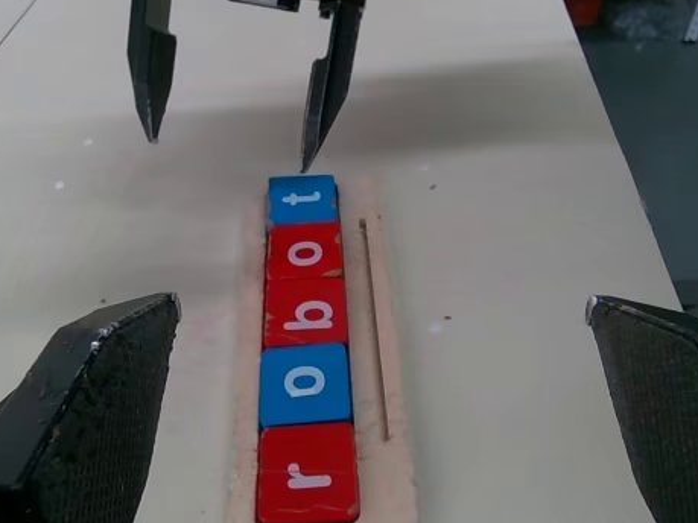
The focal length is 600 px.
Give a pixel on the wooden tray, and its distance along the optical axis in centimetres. (379, 406), 20 cm
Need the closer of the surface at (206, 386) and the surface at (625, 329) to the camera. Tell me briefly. The surface at (625, 329), it seems.
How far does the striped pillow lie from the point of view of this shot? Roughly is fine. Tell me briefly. I can't see the striped pillow here.
